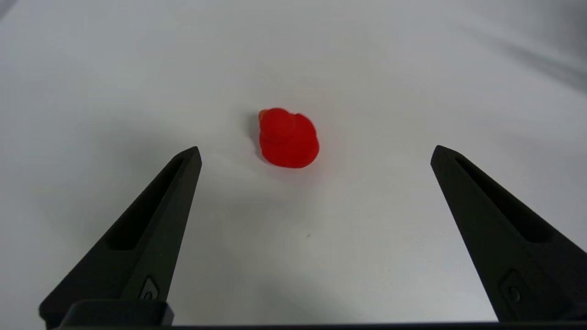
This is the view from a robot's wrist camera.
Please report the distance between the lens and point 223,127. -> approximately 10.3 in
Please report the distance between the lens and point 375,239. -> approximately 9.1 in
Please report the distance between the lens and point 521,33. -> approximately 10.3 in
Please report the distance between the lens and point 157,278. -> approximately 3.1 in
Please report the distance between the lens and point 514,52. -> approximately 10.1 in
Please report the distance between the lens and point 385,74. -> approximately 10.3 in
